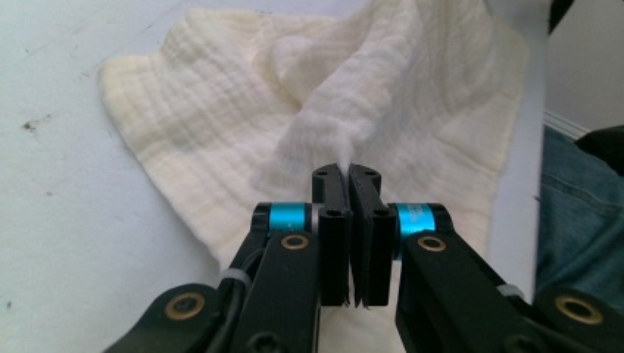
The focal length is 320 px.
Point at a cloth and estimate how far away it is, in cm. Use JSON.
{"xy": [270, 96], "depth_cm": 18.7}
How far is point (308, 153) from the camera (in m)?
0.148
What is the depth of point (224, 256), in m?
0.132
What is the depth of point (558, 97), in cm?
105.8
